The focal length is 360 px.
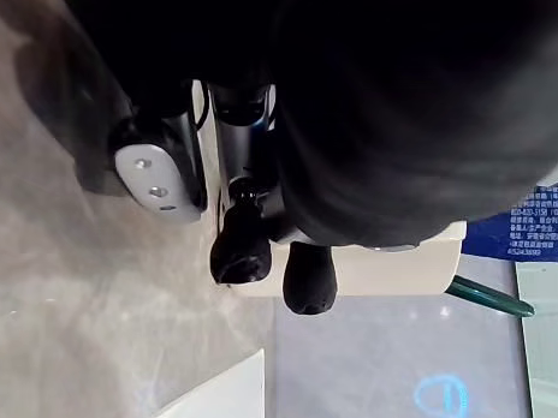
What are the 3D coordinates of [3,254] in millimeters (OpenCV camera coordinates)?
(-43, 7, 58)

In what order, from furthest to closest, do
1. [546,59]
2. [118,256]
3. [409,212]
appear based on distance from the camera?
1. [118,256]
2. [409,212]
3. [546,59]

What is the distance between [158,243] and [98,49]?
0.195ft

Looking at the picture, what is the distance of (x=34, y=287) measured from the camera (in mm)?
64

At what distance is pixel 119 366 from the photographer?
0.090 metres

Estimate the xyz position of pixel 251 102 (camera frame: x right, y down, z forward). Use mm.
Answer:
(-8, -29, 105)

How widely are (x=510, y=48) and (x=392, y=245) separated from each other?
1.83 inches

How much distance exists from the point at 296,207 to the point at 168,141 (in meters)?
0.032

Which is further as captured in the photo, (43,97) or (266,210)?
(266,210)

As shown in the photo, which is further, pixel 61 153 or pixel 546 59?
pixel 61 153

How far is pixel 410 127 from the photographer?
55 millimetres

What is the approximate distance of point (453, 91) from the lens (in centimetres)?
4.9

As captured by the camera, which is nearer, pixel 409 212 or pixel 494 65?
pixel 494 65

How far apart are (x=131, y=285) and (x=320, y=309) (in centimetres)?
5.2

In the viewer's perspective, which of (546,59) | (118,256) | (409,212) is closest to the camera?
(546,59)

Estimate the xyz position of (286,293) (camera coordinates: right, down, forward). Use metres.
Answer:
(0.002, 0.025, 0.104)

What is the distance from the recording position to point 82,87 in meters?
0.082

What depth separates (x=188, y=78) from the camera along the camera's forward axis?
0.077m

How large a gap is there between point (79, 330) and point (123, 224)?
2.9cm

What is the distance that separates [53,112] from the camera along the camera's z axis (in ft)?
0.238

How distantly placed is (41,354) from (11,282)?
1.5cm

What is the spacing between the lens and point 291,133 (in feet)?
0.225

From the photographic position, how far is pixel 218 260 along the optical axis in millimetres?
103
